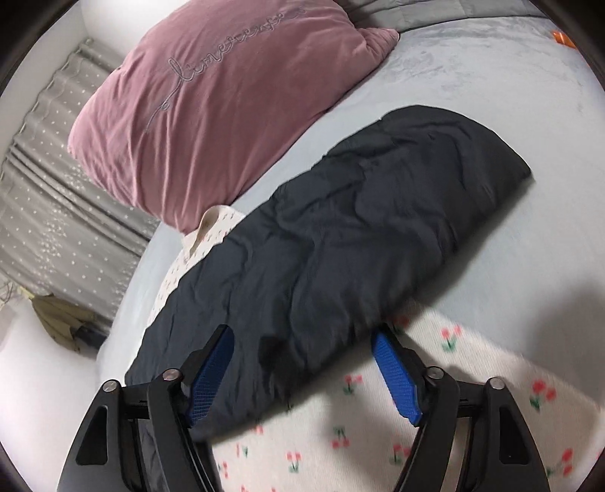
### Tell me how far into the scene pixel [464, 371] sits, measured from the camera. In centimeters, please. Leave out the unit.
7.7

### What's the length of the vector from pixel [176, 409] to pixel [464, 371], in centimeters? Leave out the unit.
11.1

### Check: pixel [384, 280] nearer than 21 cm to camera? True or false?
True.

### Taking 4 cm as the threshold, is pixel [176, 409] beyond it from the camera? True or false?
True.

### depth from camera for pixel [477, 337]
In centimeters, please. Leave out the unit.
8.0

